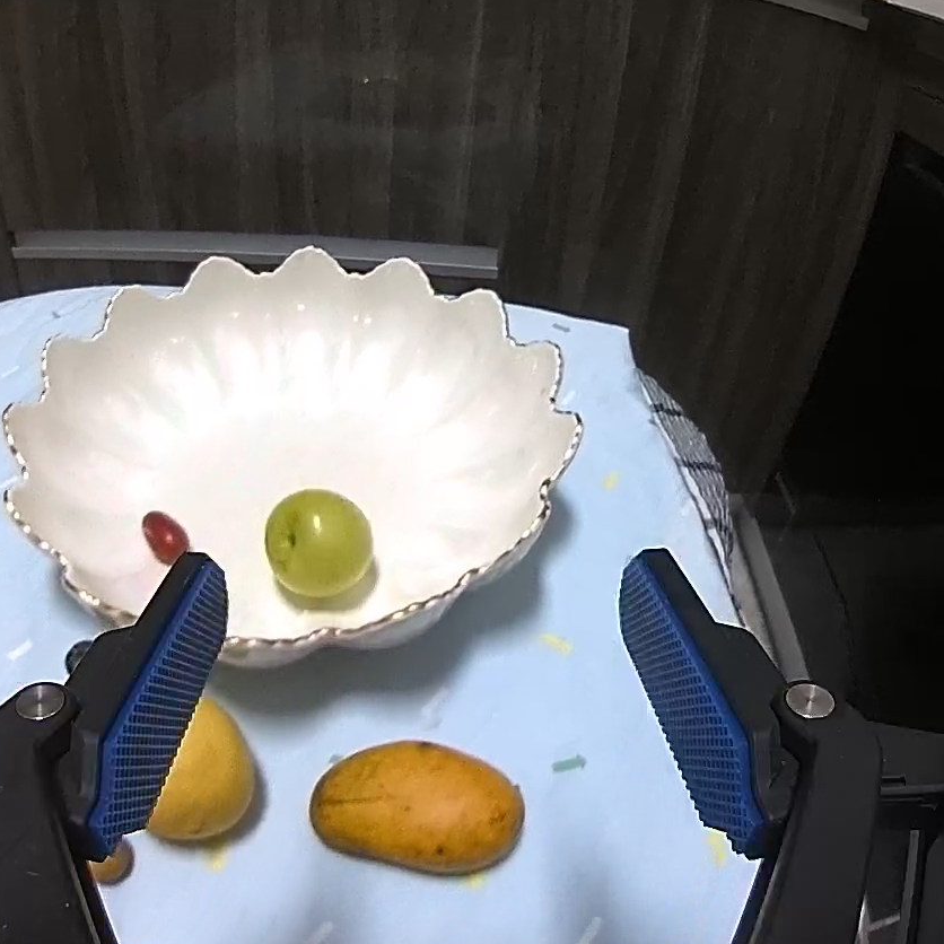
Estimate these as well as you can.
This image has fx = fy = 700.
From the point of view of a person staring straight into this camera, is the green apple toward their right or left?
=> right
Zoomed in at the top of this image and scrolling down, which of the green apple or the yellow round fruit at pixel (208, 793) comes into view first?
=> the green apple
